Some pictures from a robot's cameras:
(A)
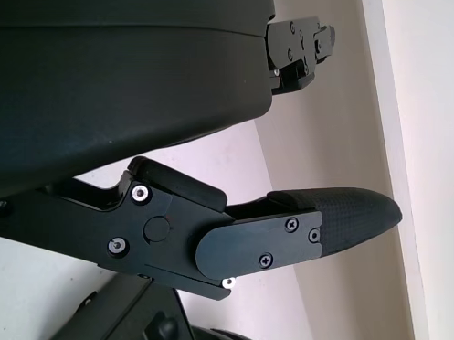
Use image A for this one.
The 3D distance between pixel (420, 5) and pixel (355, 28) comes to 0.063 meters.
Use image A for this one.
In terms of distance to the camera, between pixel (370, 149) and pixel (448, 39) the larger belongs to pixel (370, 149).
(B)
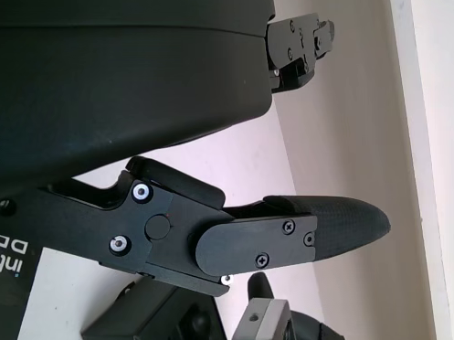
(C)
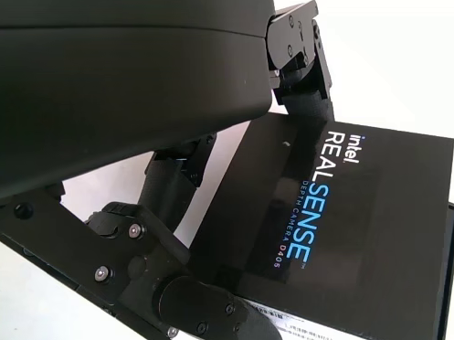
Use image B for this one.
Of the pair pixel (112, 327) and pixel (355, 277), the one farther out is pixel (355, 277).
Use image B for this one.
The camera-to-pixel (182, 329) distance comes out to 0.184 meters.
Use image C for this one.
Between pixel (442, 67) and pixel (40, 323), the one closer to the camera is pixel (40, 323).
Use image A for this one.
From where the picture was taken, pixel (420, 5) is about 0.352 meters away.
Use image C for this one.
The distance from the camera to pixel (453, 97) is 0.225 meters.
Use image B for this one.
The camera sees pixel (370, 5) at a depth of 0.379 meters.
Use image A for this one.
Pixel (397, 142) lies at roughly 0.400 meters from the camera.
